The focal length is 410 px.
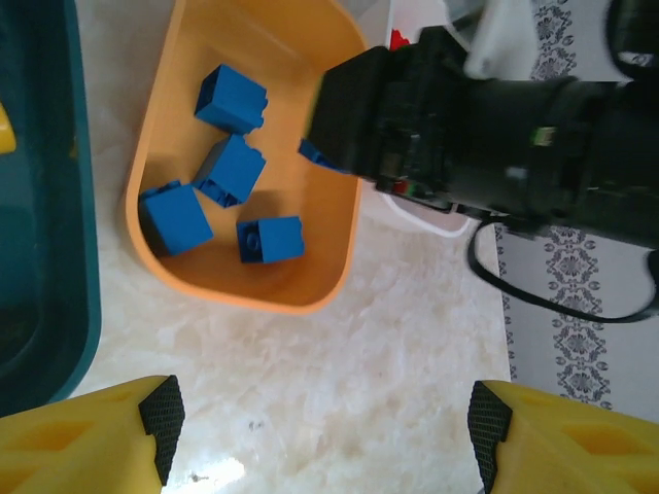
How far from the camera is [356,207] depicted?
1.049 feet

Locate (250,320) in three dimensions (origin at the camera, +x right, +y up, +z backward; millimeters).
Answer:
(-57, -56, -323)

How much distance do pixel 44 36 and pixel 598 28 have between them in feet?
2.158

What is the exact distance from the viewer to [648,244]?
138 mm

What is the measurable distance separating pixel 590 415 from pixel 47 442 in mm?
96

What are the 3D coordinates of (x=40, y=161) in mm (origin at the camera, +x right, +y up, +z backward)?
(-162, 52, -231)

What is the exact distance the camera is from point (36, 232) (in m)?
0.230

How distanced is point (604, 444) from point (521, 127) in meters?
0.116

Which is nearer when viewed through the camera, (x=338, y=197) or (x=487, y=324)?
(x=338, y=197)

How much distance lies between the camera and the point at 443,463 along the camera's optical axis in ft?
1.583

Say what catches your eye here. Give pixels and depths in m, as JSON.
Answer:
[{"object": "close wall", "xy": [270, 239], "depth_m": 0.298}]

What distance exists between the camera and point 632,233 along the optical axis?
13.7 cm

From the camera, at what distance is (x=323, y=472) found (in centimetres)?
36.1

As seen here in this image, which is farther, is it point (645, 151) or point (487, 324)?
point (487, 324)

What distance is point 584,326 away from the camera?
601mm

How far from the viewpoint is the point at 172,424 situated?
90mm

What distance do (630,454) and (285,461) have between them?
1.044 ft

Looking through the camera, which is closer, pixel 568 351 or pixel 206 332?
pixel 206 332
